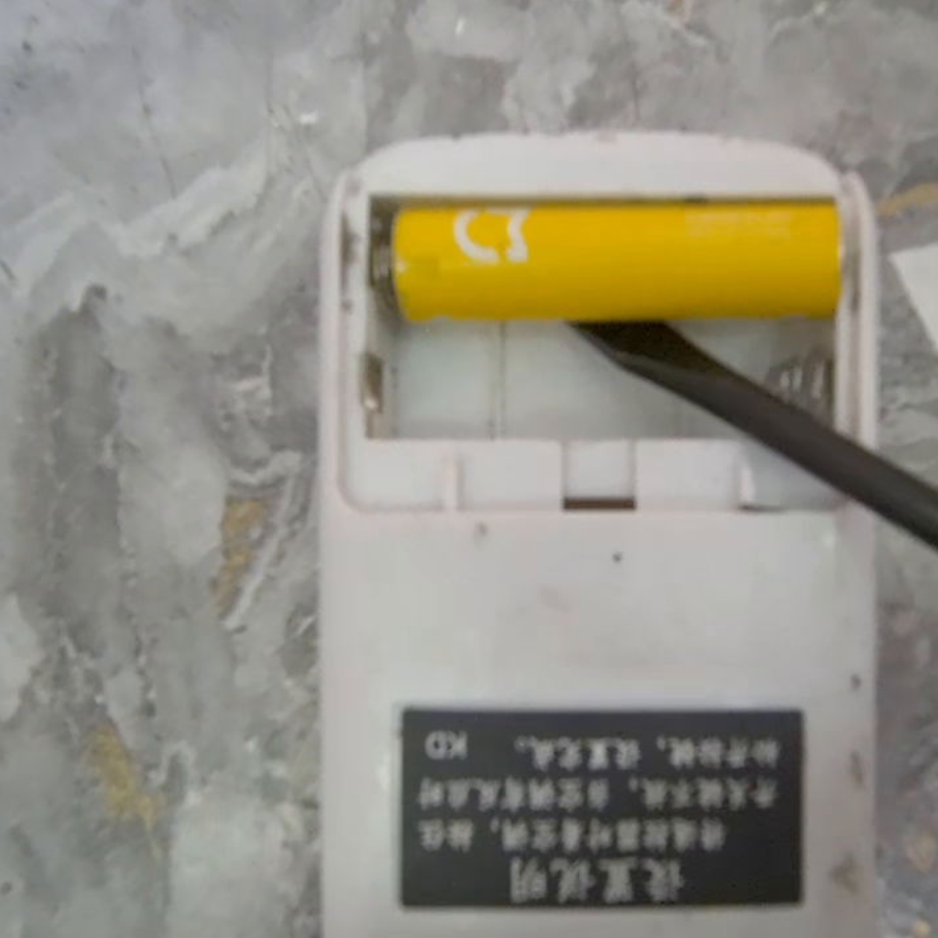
camera depth of the yellow battery near (616, 261):
0.083 m
range to the remote near (596, 589):
0.081 m
max dimension of the yellow battery near (616, 261):
0.042 m
the remote near (596, 589)–the yellow battery near (616, 261) distance:
0.028 m
